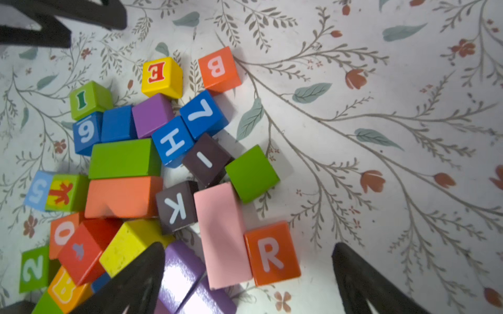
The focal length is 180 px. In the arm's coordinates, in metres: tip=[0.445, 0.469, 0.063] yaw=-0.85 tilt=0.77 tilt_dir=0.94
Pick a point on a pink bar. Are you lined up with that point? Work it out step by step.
Pink bar: at (221, 234)
Spot straight below the gripper: (256, 247)
Error right in the image ≈ -0.024 m
Error up in the image ≈ 0.008 m
Image right, in the arm's axes = (cos(yaw), sin(yaw)) = (cos(-0.85), sin(-0.85)) = (0.660, -0.751)
Image up, in the arm's axes = (-sin(yaw), cos(yaw)) = (0.751, 0.660)
Move = error right × image right + error up × image up = -0.024 × (0.660, -0.751) + 0.008 × (0.751, 0.660) = (-0.010, 0.023) m
New position = tip + move = (0.445, 0.469) + (-0.010, 0.023) = (0.435, 0.492) m
Distance to move = √((-0.010)² + 0.023²) = 0.025 m
Lined up (within 0.02 m)? 0.025 ≥ 0.02, so no
